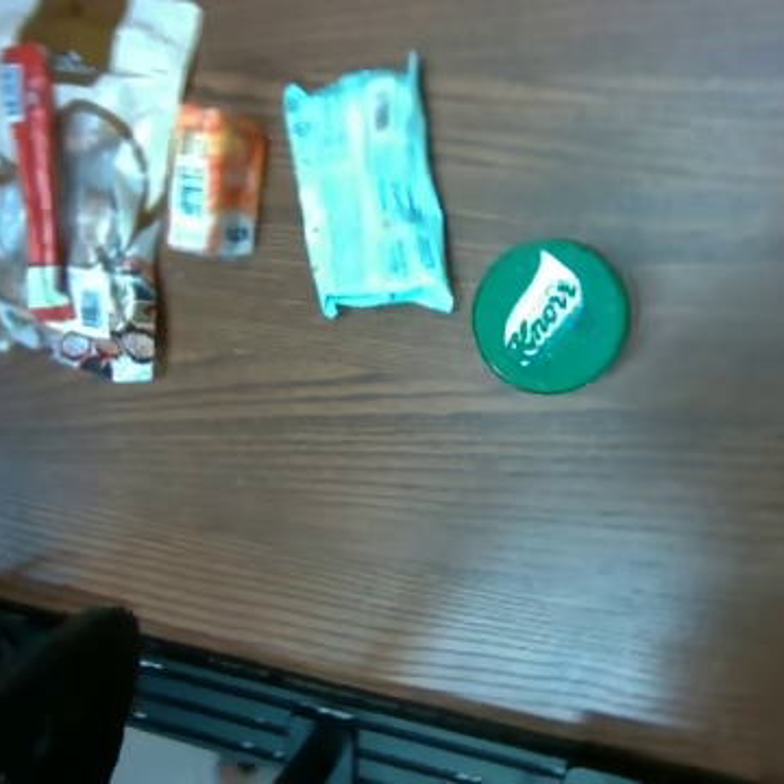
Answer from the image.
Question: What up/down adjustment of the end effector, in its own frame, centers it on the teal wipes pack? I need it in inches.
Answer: 1.7 up

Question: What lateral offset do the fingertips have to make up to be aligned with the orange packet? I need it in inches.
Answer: 5.2 left

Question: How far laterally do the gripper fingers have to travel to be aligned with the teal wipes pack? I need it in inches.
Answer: 2.5 left

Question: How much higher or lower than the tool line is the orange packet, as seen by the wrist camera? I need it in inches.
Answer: 1.5 up

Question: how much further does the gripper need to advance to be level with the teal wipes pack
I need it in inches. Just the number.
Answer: 12.4

